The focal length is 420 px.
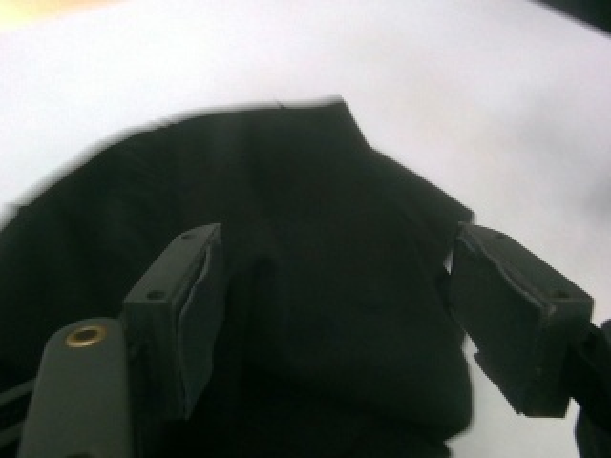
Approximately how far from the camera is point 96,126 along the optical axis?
0.760 feet

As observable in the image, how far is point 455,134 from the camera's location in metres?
0.279

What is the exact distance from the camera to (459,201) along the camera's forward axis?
0.243m

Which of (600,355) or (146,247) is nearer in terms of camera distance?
(600,355)

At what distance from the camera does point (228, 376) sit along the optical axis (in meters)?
0.160

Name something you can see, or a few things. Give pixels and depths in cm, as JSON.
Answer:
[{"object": "cloth", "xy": [314, 218], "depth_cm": 20.8}]

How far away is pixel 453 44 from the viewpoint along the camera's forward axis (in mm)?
348

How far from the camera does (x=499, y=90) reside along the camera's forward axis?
319 mm

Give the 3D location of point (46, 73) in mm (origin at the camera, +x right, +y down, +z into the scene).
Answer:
(-160, -96, 251)

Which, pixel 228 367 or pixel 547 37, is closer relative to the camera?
pixel 228 367

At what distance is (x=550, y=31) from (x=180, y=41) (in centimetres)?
33.7

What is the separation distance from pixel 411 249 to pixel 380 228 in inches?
0.71

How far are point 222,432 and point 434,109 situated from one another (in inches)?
9.62

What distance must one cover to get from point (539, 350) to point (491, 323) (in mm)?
15

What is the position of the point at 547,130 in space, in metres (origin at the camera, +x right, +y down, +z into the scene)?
(0.173, -0.070, 0.298)

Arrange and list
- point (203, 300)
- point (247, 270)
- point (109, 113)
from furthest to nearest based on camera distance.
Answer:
point (109, 113) → point (247, 270) → point (203, 300)

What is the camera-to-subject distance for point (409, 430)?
162 mm

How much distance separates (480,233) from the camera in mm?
96
